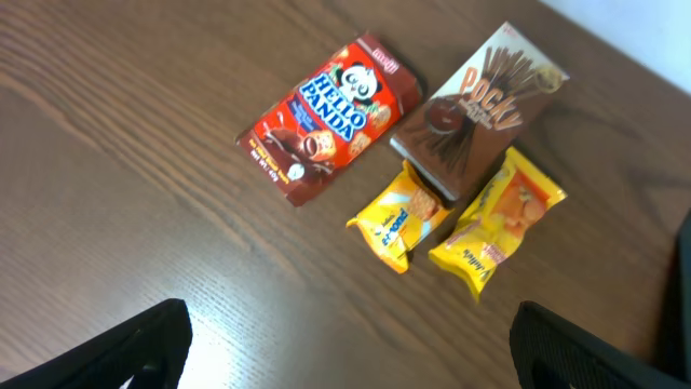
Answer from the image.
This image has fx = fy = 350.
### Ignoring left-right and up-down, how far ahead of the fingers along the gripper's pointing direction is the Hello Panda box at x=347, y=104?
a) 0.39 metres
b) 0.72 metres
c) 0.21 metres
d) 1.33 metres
c)

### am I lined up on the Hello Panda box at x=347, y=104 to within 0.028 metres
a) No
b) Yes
b)

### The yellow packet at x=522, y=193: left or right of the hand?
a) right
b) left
a)

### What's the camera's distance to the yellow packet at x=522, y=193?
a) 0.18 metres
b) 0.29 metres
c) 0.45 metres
b)

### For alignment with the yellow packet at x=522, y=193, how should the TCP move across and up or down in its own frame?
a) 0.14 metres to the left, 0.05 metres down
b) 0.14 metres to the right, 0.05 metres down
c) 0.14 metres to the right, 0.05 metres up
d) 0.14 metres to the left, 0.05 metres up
b)

